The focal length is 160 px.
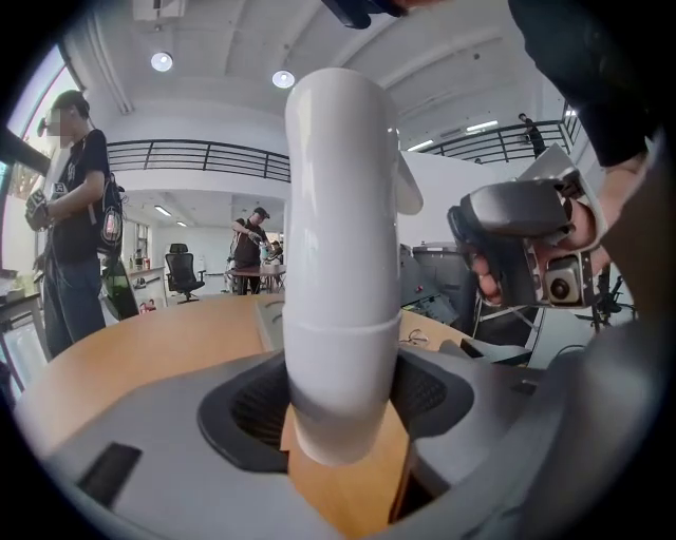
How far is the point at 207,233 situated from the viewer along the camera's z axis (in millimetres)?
8217

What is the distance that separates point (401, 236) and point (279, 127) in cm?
626.4

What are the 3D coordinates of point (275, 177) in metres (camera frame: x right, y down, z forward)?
(-2.252, -3.191, 5.117)

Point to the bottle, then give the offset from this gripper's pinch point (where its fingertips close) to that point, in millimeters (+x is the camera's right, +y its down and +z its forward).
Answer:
(341,265), offset (-5, -54, 0)

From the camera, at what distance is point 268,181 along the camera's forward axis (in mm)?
4766

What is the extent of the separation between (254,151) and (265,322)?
20.749 feet

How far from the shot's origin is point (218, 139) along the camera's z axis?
12.005ft

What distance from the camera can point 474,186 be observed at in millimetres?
2016

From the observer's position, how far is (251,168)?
448.7 cm

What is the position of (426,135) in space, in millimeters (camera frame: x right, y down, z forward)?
(4755, -6990, 6429)

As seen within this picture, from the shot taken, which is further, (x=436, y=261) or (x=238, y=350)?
(x=436, y=261)

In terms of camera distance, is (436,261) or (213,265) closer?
(436,261)

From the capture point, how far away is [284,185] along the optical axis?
16.745 feet

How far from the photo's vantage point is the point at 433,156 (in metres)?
2.466

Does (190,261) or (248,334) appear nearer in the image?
(248,334)

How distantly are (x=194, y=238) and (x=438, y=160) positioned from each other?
11928mm

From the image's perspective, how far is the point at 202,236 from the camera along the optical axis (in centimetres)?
803.2

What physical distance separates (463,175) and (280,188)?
17.081 ft
